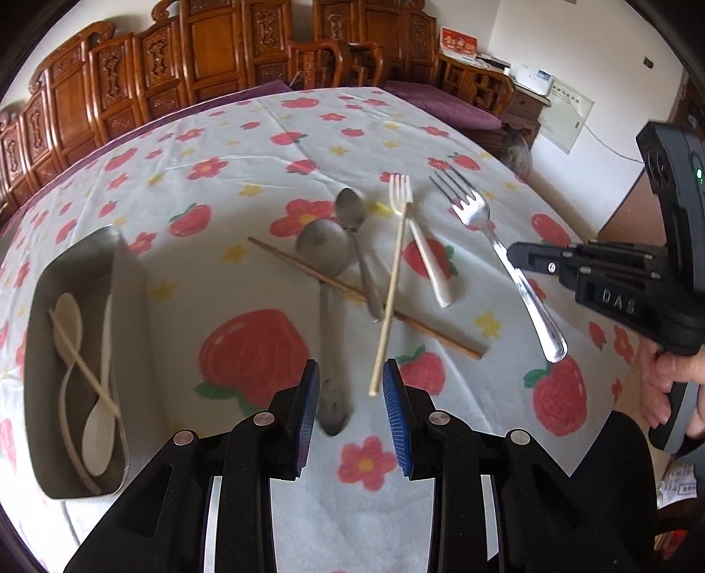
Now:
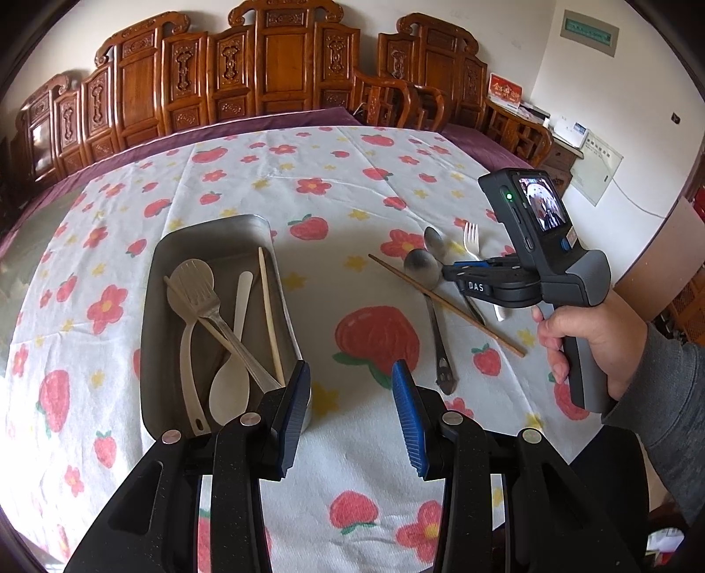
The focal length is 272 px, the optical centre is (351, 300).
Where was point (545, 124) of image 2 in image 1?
[505, 73]
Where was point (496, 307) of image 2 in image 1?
[435, 286]
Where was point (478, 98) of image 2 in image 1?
[429, 52]
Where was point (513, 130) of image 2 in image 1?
[469, 81]
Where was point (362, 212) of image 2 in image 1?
[256, 186]
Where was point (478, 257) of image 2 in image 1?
[410, 216]
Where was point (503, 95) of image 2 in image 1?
[457, 48]
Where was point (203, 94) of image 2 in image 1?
[134, 95]
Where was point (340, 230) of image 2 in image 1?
[225, 215]
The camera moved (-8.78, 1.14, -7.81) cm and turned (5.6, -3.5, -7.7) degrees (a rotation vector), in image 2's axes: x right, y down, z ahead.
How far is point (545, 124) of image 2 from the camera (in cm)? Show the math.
Match in image 1: (505, 73)
Lens distortion: too large to triangulate
Estimated depth ≈ 115.0 cm
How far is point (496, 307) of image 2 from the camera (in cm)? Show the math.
Match in image 1: (435, 286)
Lens distortion: too large to triangulate
Estimated depth ≈ 28.1 cm
